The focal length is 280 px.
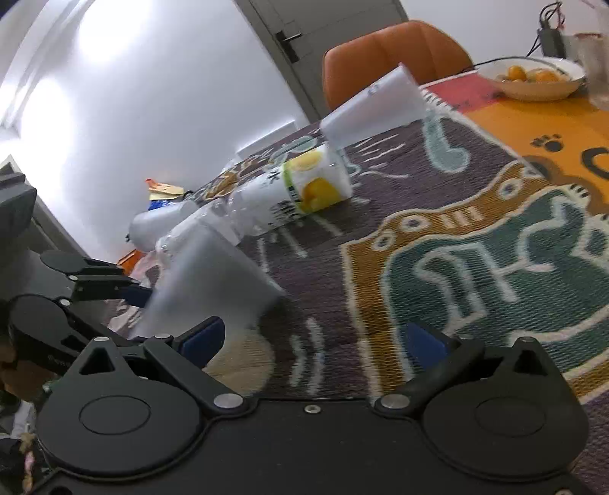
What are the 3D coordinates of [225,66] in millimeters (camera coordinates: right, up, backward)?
(-547, 1171, -1449)

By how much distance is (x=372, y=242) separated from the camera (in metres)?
0.227

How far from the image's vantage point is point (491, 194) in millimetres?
192

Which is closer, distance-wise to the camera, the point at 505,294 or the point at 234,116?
the point at 505,294

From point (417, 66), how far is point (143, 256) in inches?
35.90

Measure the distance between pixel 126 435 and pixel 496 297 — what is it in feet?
0.571

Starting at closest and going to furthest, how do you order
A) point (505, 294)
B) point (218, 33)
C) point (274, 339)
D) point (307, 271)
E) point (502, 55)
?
point (505, 294)
point (274, 339)
point (307, 271)
point (502, 55)
point (218, 33)

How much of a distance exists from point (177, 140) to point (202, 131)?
0.203 metres

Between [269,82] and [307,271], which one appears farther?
[269,82]

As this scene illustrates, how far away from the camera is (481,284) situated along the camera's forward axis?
0.487 ft

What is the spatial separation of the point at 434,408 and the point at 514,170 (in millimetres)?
215

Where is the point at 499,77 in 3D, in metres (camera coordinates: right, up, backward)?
(0.308, 0.288, -0.325)

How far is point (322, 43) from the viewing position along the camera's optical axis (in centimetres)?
138.2

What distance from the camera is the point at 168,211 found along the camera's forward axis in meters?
0.456

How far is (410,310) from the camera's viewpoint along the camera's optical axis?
0.168 metres

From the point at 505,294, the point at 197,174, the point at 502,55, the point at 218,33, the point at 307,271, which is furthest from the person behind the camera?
the point at 197,174

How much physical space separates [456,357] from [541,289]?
3.94 inches

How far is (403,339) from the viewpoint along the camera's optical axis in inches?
6.16

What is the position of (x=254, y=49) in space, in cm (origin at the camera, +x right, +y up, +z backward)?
(-35.3, 124.1, -139.3)

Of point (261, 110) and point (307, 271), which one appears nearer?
point (307, 271)

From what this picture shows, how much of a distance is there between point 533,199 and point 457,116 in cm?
19.6

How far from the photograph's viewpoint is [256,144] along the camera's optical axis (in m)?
1.791

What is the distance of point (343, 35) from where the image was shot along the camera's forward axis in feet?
4.407
